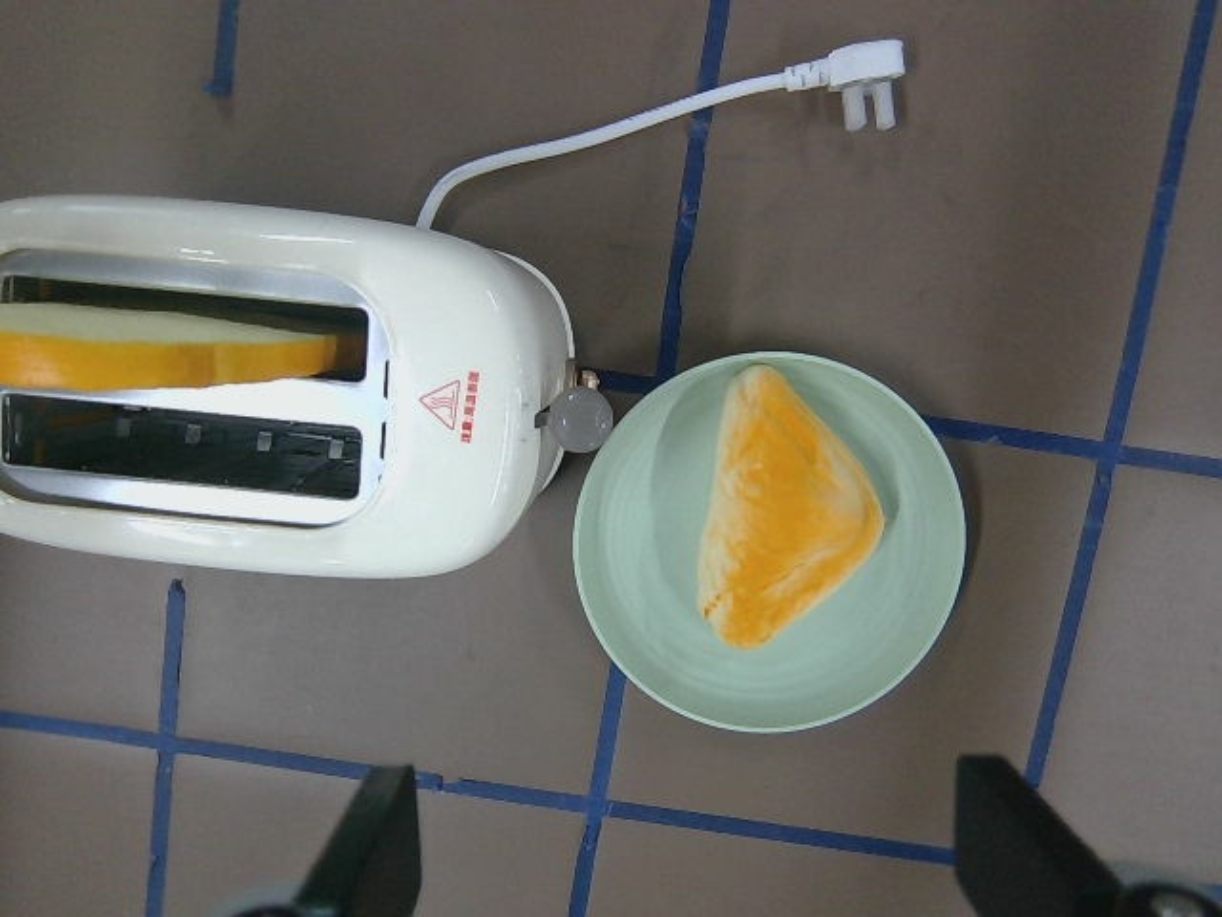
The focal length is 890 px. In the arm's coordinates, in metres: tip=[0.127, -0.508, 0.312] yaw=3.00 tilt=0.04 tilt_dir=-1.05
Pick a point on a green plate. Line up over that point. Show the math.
Green plate: pixel (900, 642)
Where the gripper would land: (653, 520)
Error right in the picture: about 0.128 m
Error up in the picture: about -0.066 m
Picture right, in the arm's axes = (cos(yaw), sin(yaw)) = (cos(3.00), sin(3.00)) = (-0.990, 0.141)
Picture up, in the arm's axes = (-sin(yaw), cos(yaw)) = (-0.141, -0.990)
Move = error right * picture right + error up * picture up = 0.128 * (-0.990, 0.141) + (-0.066) * (-0.141, -0.990) = (-0.117, 0.083) m
New position = tip + move = (0.127, -0.508) + (-0.117, 0.083) = (0.010, -0.425) m
Distance to move = sqrt((-0.117)^2 + 0.083^2) = 0.143 m
Lined up to begin with (within 0.02 m)? 0.143 >= 0.02, so no
